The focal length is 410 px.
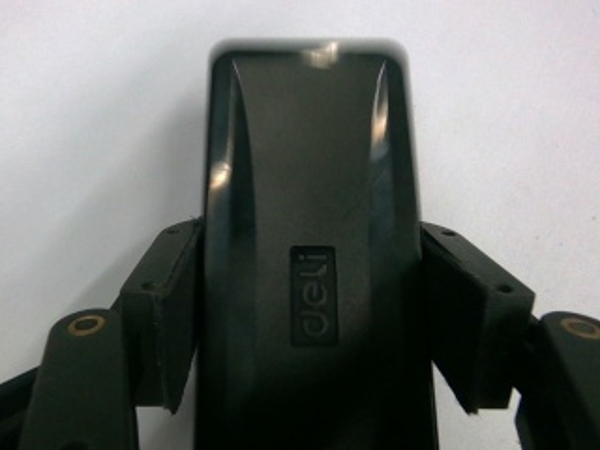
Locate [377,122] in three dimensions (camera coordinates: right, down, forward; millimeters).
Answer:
(16, -22, 88)

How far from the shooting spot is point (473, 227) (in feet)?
0.429

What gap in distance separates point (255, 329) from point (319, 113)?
0.151 feet

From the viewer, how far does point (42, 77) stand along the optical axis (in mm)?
128

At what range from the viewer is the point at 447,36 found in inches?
5.92

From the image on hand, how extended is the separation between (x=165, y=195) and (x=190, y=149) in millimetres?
17

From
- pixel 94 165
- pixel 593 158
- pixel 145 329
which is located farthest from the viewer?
pixel 593 158

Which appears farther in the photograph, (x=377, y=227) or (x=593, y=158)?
(x=593, y=158)

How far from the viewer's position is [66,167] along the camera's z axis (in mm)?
120

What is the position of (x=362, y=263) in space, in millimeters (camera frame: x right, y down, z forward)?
(12, 8, 81)

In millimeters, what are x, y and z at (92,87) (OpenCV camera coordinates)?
(-68, -45, 129)

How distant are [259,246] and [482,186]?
0.088 meters

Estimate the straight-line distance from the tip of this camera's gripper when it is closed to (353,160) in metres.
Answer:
0.037

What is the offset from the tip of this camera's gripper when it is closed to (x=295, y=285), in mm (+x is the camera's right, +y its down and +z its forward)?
(-2, 4, -36)

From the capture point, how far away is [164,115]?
5.09 inches

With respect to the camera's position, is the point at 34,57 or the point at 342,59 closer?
the point at 342,59

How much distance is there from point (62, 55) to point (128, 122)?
0.115ft

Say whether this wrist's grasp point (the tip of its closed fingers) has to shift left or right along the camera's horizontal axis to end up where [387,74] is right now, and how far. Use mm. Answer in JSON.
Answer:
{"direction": "right", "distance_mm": 18}

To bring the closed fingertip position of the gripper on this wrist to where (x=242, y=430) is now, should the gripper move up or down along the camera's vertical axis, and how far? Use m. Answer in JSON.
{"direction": "down", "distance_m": 0.029}

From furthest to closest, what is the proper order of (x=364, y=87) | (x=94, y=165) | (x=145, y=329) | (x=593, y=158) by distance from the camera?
(x=593, y=158) → (x=94, y=165) → (x=364, y=87) → (x=145, y=329)

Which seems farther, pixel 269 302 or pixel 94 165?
pixel 94 165

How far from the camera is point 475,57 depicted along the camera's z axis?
0.149 metres

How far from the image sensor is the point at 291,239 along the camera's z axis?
0.080m

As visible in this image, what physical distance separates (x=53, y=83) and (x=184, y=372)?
110mm

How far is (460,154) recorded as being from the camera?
13.8 centimetres

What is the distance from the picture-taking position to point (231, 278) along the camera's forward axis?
7.8 centimetres

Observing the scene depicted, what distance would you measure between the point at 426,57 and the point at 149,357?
0.135 metres
